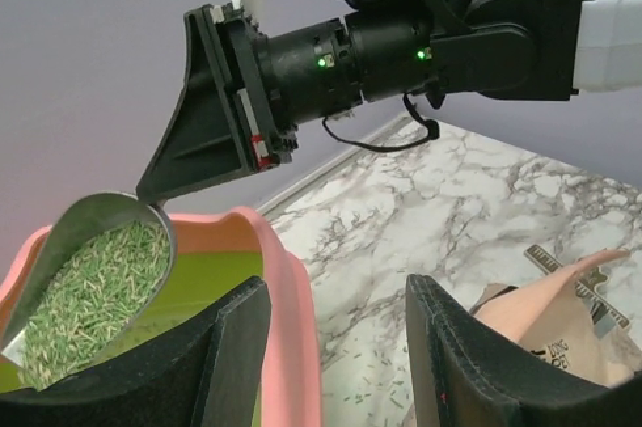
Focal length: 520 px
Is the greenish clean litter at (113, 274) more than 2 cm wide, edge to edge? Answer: yes
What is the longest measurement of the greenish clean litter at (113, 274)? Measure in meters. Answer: 0.138 m
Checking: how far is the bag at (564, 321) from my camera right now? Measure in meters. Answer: 0.290 m
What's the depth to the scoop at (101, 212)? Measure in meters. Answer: 0.338 m
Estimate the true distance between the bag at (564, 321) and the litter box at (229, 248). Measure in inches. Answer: 13.7 in
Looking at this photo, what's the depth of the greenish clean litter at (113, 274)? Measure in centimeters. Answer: 34.5 cm
